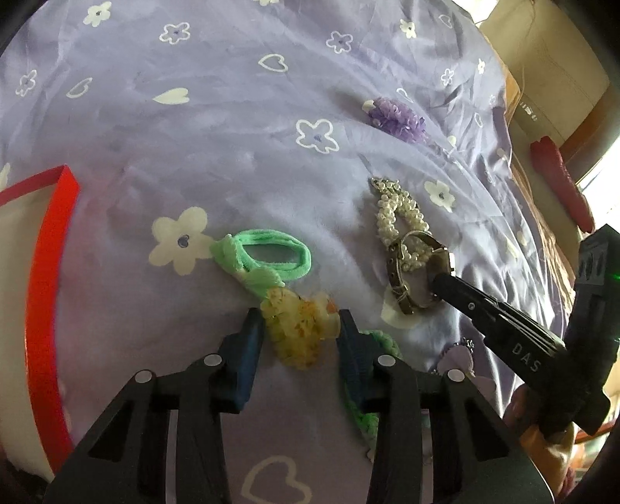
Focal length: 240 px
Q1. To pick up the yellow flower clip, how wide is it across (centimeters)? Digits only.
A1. 3.4

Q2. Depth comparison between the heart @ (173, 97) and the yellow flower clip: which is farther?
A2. heart

